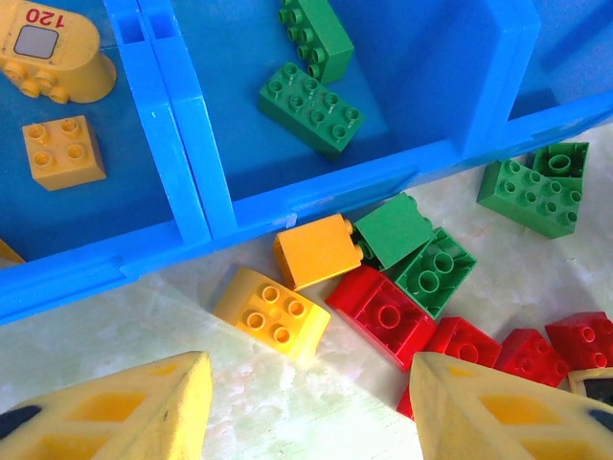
> Say whether the small red plastic brick at (367, 299) is less than 16 centimetres from the pincer tips. (yes/no)
yes
> In this image, how far are the gripper's fingertips from the red lego at (581, 337) (cm)? Tell me briefly.
The red lego at (581, 337) lies roughly 22.1 centimetres from the fingertips.
